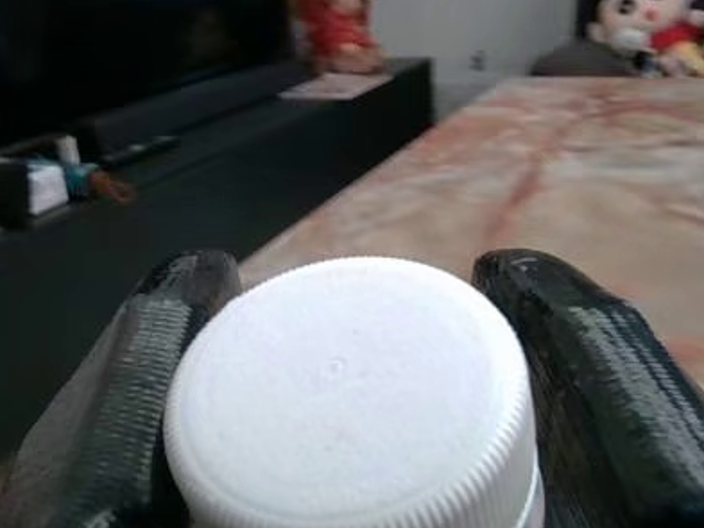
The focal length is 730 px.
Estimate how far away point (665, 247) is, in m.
0.458
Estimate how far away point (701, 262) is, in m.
0.435
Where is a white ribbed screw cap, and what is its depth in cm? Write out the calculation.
Position in the image: (350, 419)
Edge pixels: (196, 521), (525, 374)
Apparent span = √((525 − 196)² + (521 − 374)²) = 360 px
Real span ≈ 3.0 cm
Depth = focal length × real span / apparent span = 730 × 3.0 / 360 = 6.1 cm
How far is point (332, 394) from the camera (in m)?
0.063
